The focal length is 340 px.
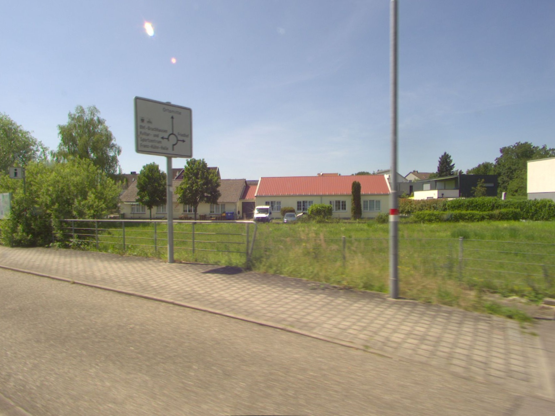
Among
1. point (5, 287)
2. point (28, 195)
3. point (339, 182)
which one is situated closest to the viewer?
point (5, 287)

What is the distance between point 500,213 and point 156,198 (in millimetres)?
40006

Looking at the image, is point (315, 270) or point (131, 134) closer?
point (315, 270)

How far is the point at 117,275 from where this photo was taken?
707cm

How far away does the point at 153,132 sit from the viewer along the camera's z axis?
25.4 ft

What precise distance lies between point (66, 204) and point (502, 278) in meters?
14.8

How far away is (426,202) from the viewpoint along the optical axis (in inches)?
2131

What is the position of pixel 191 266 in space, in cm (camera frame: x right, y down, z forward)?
(-201, 131, 782)

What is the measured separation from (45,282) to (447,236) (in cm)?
2312

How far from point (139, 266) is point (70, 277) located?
143cm

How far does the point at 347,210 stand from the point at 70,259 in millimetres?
46456

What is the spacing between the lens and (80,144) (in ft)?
128

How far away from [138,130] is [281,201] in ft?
152

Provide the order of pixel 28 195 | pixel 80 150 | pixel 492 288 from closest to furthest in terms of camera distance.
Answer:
pixel 492 288
pixel 28 195
pixel 80 150

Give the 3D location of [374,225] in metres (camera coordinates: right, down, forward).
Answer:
(9.65, 1.68, 34.39)

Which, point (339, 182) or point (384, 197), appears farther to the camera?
point (339, 182)

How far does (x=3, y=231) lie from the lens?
13329 mm

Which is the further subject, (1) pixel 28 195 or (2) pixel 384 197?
(2) pixel 384 197

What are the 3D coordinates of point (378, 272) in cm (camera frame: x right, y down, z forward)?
(198, 122, 677)

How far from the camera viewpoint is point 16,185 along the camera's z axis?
14.1 metres

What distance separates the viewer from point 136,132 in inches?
294

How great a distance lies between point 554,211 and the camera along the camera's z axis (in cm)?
3587

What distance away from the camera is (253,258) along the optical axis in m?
7.79
